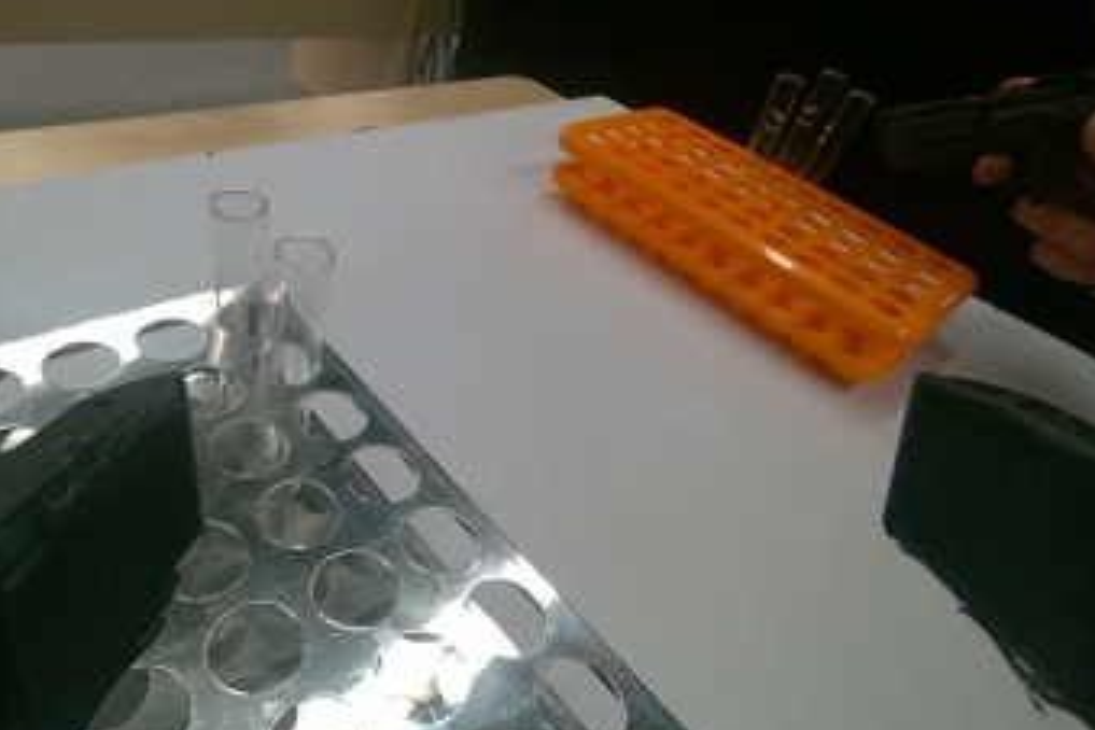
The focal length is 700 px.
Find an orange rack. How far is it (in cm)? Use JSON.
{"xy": [831, 279], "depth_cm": 36.7}
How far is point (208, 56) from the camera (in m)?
2.156
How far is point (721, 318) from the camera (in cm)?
40.7
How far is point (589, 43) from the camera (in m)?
1.333
